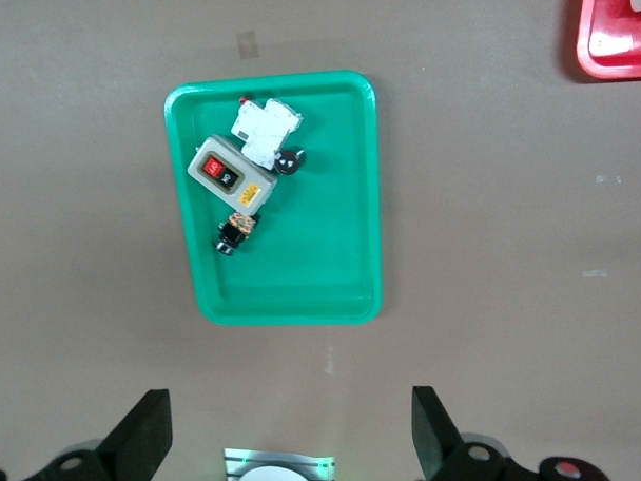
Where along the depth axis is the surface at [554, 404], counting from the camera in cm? About 61.3 cm.
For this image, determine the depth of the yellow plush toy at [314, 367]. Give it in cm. Yellow plush toy not found.
